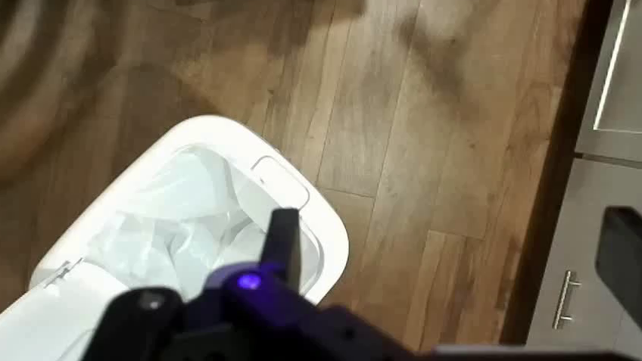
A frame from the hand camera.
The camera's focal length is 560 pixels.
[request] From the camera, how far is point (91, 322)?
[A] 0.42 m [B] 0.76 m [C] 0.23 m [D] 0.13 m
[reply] B
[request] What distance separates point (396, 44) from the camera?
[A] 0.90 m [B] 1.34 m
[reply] B
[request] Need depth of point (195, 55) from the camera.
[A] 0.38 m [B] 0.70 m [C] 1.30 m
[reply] C
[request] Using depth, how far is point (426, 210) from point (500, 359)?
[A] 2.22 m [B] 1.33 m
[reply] B
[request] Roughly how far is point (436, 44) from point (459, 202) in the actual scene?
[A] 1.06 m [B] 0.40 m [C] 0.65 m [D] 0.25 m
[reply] B
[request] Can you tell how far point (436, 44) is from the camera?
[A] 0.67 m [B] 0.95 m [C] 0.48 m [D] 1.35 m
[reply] D
